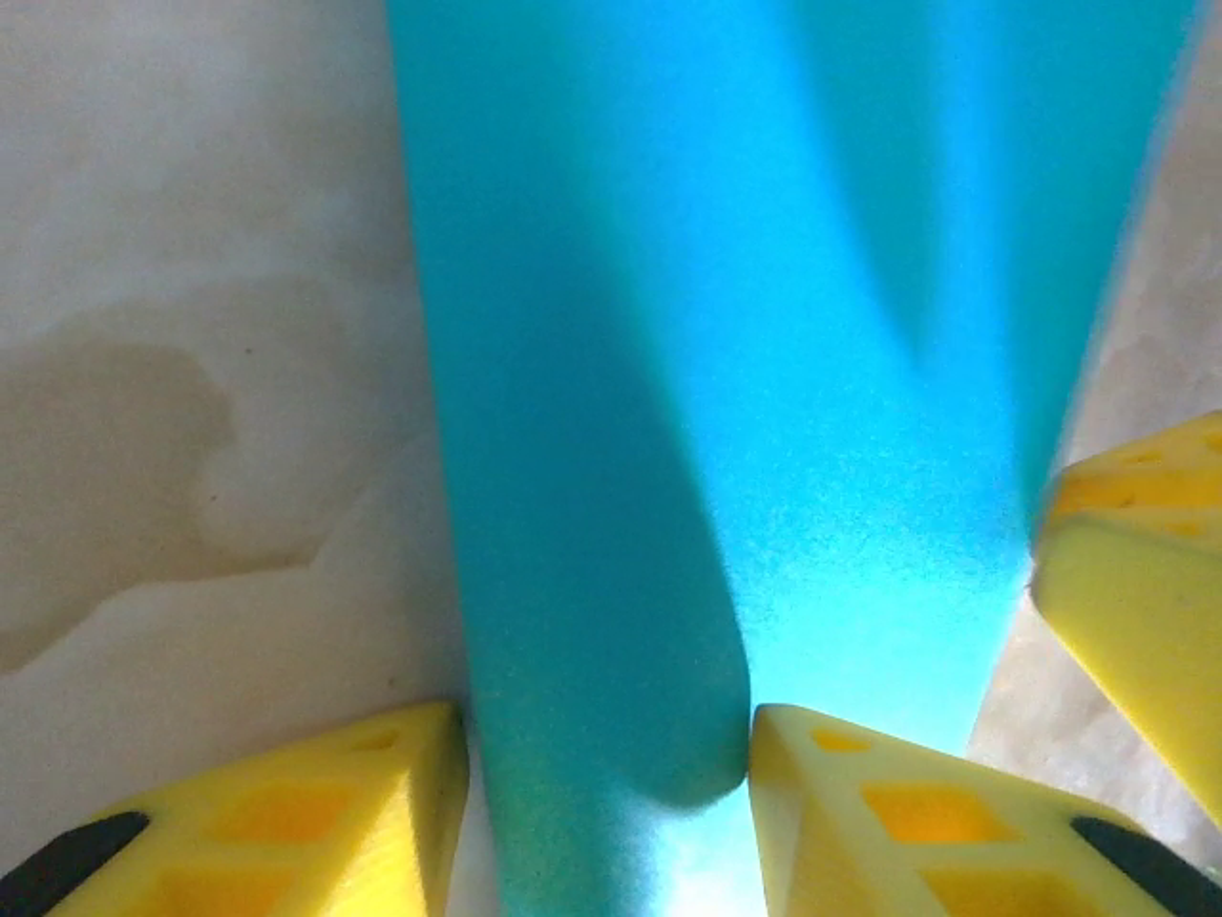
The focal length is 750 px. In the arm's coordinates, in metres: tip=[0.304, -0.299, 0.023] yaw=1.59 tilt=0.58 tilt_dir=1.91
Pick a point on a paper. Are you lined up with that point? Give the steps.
Paper: at (764, 287)
Going straight down, the gripper lands at: (579, 713)
Offset right in the picture ≈ 0.025 m
Offset up in the picture ≈ 0.055 m
Picture right, in the arm's axes = (cos(yaw), sin(yaw)) = (cos(1.59), sin(1.59)) = (-0.019, 1.000)
Picture up, in the arm's axes = (-sin(yaw), cos(yaw)) = (-1.000, -0.019)
Move = offset right · picture right + offset up · picture up = 0.025 · (-0.019, 1.000) + 0.055 · (-1.000, -0.019) = (-0.055, 0.024) m
Target = tip + move = (0.304, -0.299) + (-0.055, 0.024) = (0.249, -0.275) m
Length of the move = √((-0.055)² + 0.024²) = 0.060 m
Lined up (within 0.02 m)? 0.060 ≥ 0.02, so no
